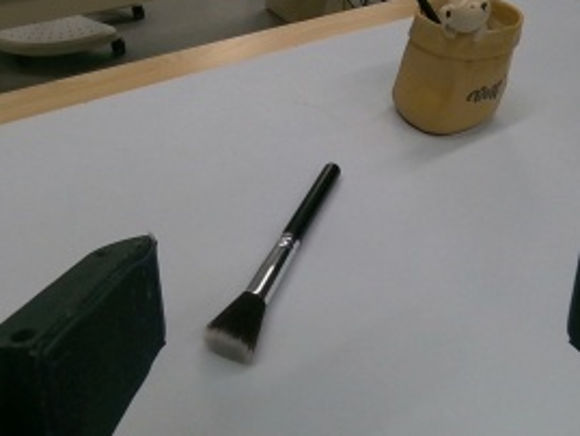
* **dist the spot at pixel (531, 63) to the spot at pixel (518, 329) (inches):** 12.3
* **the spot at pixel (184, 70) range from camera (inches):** 18.8
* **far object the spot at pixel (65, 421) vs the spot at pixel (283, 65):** spot at pixel (283, 65)
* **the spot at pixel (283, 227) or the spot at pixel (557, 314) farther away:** spot at pixel (283, 227)
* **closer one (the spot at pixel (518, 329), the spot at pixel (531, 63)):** spot at pixel (518, 329)
